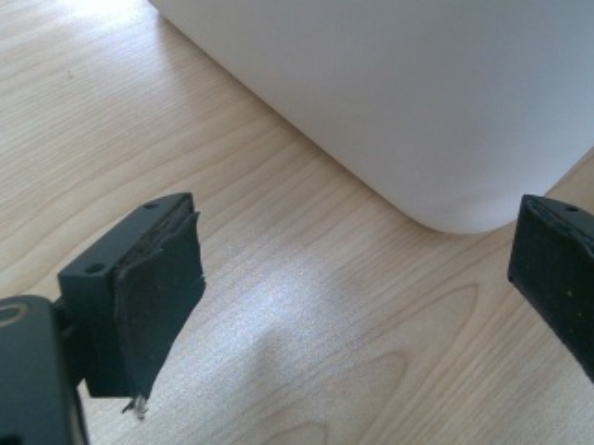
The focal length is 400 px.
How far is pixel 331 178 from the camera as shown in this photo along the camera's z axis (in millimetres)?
174

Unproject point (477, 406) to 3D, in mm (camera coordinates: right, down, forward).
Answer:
(62, 63, 133)

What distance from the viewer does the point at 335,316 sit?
149mm

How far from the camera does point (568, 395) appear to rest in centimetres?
13.2

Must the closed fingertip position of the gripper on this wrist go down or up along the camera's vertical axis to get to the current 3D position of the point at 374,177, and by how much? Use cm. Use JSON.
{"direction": "up", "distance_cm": 2.0}

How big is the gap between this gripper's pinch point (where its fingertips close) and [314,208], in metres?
0.060

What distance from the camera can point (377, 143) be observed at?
0.142 m

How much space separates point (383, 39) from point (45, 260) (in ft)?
0.485

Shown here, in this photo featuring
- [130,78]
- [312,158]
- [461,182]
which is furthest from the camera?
[130,78]

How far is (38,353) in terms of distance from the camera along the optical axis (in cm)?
6.2

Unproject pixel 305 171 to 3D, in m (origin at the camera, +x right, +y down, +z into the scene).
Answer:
(0.004, -0.022, 0.177)

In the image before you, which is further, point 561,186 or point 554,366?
point 561,186

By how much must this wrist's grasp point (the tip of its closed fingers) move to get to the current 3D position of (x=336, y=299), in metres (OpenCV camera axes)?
(-0.004, 0.027, 0.041)

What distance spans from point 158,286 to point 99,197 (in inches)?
4.24

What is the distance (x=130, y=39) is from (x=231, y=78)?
59mm

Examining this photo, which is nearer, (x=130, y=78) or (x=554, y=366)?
(x=554, y=366)

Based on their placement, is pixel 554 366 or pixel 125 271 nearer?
pixel 125 271

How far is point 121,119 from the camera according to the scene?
0.630 feet

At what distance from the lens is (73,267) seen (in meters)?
0.073

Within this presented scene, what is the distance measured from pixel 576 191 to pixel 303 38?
0.436 feet

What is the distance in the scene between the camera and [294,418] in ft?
0.444

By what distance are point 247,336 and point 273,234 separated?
4.1 centimetres

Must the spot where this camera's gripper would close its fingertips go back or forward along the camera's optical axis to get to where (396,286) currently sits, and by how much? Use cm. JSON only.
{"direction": "forward", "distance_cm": 4.2}

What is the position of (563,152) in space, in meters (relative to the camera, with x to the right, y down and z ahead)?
(0.088, -0.023, 0.126)

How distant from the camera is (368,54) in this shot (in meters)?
0.120

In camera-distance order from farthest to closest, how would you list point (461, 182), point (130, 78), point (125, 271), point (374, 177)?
point (130, 78) → point (374, 177) → point (461, 182) → point (125, 271)

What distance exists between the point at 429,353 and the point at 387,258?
0.039 meters
